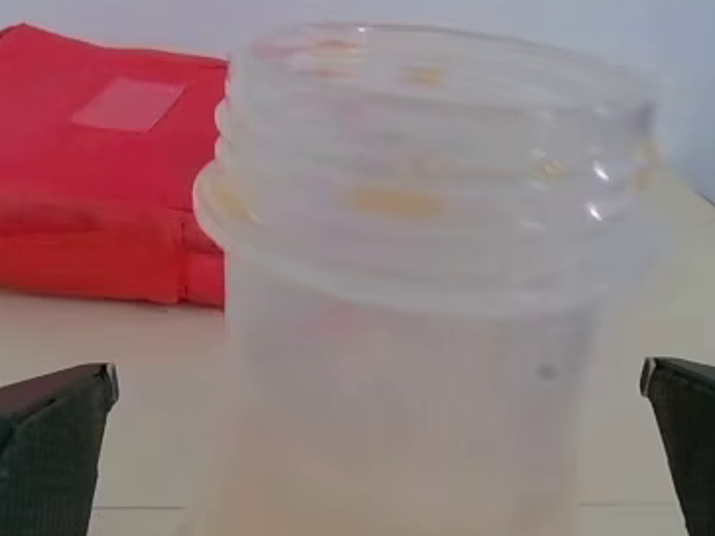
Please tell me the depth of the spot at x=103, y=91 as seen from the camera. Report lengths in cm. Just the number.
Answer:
48.5
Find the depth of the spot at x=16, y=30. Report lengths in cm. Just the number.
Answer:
51.9
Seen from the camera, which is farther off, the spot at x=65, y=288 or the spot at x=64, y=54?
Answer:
spot at x=64, y=54
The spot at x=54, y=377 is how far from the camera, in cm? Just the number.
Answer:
9.6
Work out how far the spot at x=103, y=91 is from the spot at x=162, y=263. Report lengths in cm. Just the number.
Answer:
16.0
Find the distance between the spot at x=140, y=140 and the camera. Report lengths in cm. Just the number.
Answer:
44.6
